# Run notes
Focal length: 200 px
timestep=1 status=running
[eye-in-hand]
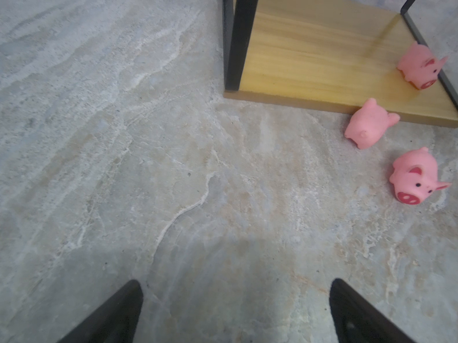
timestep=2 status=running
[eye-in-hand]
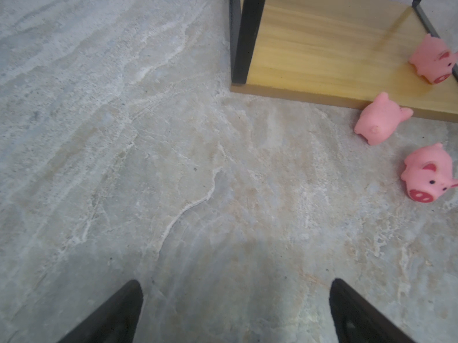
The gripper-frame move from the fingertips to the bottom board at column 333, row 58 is four inches right, four inches up and seven inches forward.
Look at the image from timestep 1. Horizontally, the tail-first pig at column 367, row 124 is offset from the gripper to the right.
